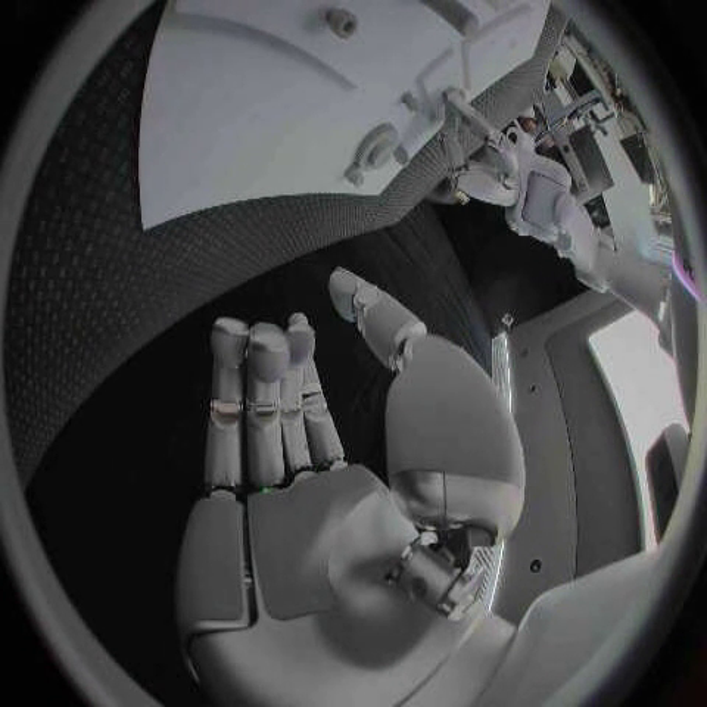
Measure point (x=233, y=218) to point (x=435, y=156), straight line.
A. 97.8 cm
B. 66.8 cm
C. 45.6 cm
C.
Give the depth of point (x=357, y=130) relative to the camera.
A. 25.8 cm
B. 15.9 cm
B.
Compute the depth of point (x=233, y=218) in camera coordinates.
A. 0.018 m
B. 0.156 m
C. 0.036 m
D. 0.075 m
B.
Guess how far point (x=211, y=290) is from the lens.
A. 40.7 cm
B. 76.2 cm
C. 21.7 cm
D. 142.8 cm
C.
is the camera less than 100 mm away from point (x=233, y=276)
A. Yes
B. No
B.
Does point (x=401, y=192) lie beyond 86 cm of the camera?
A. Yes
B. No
B.
